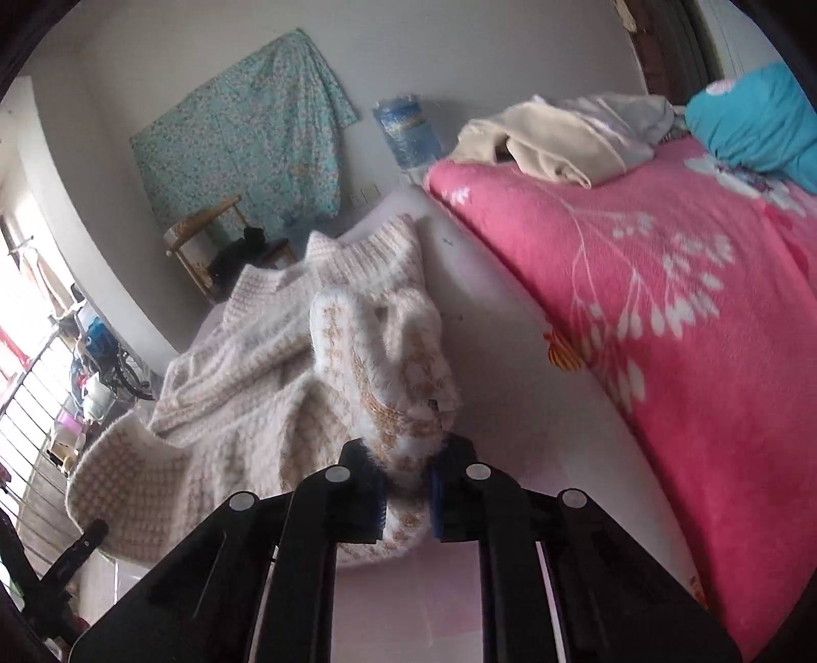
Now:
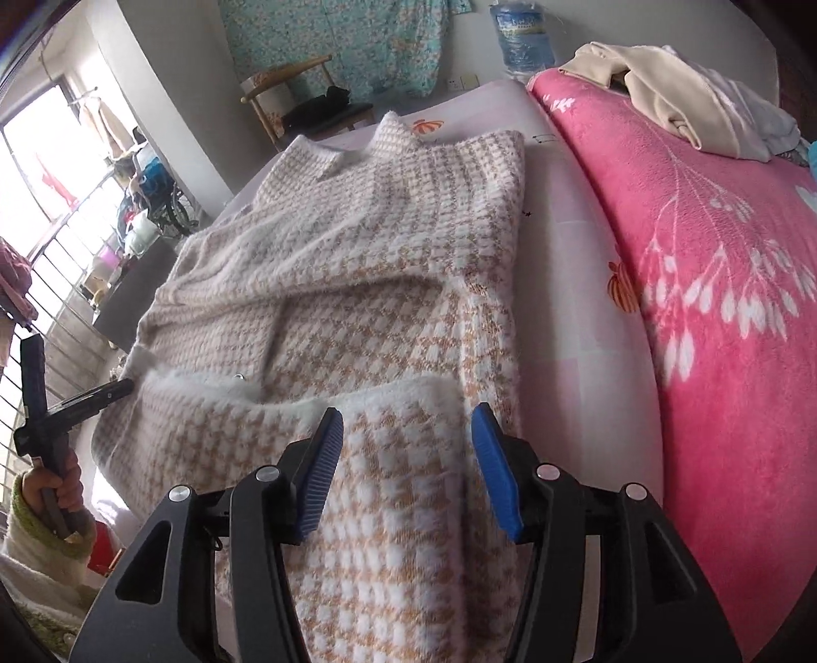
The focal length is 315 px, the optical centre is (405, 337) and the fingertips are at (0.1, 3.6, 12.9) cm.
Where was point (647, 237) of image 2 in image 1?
[569, 295]
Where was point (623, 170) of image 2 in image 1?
[530, 241]
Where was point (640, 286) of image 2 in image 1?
[577, 342]
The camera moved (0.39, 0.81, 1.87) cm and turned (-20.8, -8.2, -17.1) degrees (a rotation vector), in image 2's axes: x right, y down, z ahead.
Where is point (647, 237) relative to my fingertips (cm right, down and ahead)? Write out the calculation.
Same point in image 1: (569, 295)
Lens distortion: too large to triangulate
Depth by eye: about 15.8 cm
Right of the camera: about 16.4 cm
Down from the camera: about -6.8 cm
Offset = (right, down, depth) - fingertips = (16.4, -6.8, 15.8) - (0.1, 3.6, 12.9) = (16.3, -10.4, 2.9) cm
Would closing now pinch that exact spot? no
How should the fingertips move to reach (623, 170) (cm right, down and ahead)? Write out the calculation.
Same point in image 1: (530, 241)
Lens distortion: too large to triangulate
Depth by eye: about 18.9 cm
Right of the camera: about 18.4 cm
Down from the camera: about -14.1 cm
Offset = (right, down, depth) - fingertips = (18.4, -14.1, 18.9) - (0.1, 3.6, 12.9) = (18.3, -17.7, 6.0) cm
Would closing now pinch that exact spot? no
